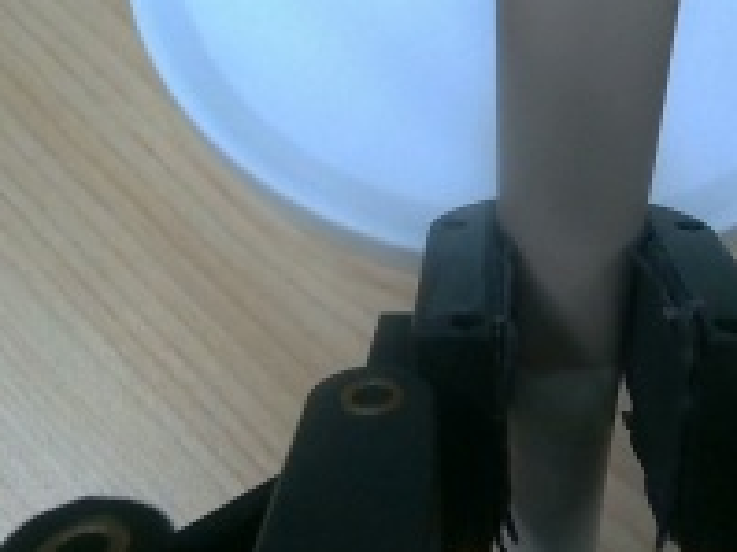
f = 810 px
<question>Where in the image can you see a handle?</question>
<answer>column 601, row 72</answer>
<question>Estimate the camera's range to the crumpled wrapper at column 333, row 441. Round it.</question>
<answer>Not visible</answer>
